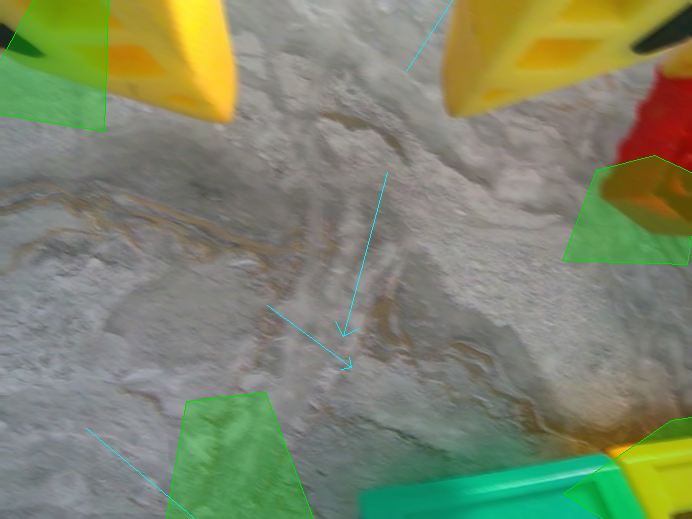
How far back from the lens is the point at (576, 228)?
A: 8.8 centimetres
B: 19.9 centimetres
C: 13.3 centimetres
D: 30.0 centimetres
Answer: B
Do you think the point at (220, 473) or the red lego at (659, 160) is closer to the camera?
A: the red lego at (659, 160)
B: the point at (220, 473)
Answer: A
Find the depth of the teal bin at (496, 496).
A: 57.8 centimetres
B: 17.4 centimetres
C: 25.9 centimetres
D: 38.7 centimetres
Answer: B
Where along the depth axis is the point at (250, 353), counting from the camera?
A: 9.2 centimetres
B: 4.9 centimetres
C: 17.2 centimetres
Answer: C
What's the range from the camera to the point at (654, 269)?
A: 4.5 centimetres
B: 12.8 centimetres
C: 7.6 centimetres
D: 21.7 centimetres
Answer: D
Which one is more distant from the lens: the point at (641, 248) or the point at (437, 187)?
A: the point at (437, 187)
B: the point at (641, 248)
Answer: B
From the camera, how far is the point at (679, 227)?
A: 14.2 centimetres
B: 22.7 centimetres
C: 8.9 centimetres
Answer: A
